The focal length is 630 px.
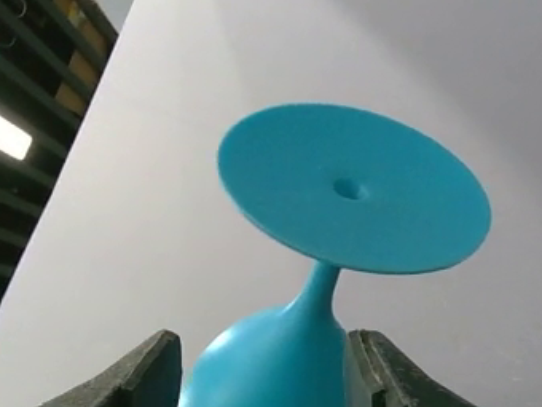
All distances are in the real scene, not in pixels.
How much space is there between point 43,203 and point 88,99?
52.9 cm

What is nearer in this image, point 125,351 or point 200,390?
point 200,390

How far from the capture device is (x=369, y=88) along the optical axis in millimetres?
757

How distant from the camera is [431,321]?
2.279 feet

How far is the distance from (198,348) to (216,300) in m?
0.059

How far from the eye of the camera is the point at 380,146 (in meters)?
0.185

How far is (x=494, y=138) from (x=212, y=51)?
1.155 ft

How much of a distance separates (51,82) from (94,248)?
219.8 cm

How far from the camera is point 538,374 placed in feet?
2.191

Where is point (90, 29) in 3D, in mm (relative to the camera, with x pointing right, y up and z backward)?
(-792, 755, -2872)

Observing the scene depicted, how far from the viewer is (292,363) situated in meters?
0.198

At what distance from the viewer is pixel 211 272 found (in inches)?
29.08

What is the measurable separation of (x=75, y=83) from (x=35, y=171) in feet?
1.395

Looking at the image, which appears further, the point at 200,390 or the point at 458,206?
the point at 200,390

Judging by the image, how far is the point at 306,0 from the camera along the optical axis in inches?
31.00

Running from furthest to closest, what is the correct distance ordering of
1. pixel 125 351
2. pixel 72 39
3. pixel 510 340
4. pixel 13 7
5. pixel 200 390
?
pixel 72 39 > pixel 13 7 > pixel 125 351 > pixel 510 340 > pixel 200 390

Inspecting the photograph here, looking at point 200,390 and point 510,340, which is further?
point 510,340

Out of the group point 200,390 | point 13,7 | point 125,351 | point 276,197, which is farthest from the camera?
point 13,7

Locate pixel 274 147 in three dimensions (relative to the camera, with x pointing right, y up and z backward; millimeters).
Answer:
(1, 15, -172)

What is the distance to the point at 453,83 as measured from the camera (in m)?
0.745

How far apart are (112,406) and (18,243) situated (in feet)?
9.734

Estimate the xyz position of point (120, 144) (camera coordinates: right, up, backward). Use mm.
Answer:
(-182, 70, -781)

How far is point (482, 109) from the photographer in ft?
2.410
